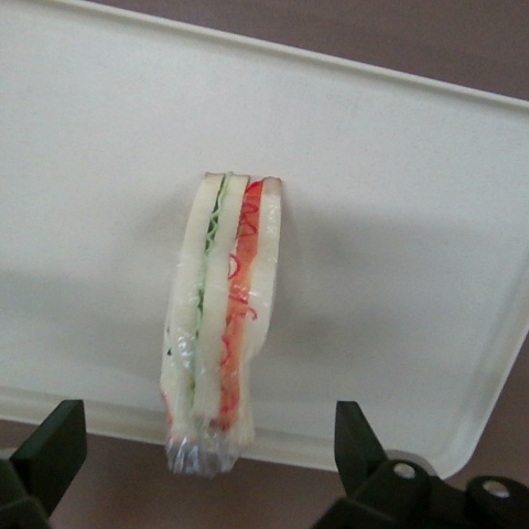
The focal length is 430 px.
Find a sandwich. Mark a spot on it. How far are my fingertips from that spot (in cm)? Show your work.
Where the fingertips would meet: at (213, 407), depth ≈ 16.3 cm
Sandwich: at (222, 321), depth ≈ 19.9 cm
Ahead = object depth - fingertip depth = 19.9 - 16.3 = 3.6 cm
Right of the fingertips ≈ 0.1 cm
Down from the fingertips ≈ -2.9 cm
Distance = √(ahead² + right² + down²) = √(3.6² + 0.1² + (-2.9)²) = 4.6 cm
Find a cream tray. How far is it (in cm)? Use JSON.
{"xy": [55, 198], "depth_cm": 26.0}
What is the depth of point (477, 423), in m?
0.311
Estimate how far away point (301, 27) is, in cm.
23.2
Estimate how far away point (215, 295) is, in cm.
20.0
